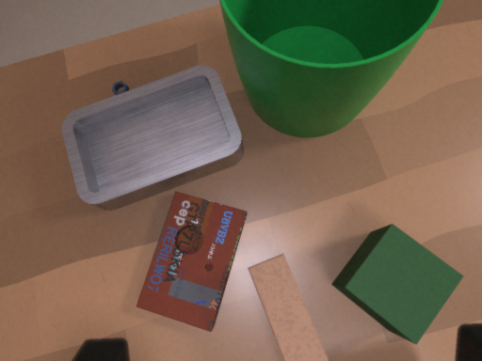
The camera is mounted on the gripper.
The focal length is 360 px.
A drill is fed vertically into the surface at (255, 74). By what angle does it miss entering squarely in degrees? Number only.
87
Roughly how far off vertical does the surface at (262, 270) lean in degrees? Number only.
89
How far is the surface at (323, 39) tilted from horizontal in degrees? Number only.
0
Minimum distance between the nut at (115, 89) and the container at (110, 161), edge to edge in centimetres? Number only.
1
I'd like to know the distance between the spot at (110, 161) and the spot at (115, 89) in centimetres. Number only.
5
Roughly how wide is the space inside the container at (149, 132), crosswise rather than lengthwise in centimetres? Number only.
5
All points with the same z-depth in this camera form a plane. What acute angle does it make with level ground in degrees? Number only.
14
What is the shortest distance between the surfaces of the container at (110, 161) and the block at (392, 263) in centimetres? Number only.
9
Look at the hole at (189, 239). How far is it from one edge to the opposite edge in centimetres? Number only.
2
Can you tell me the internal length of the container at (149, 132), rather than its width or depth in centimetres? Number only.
9
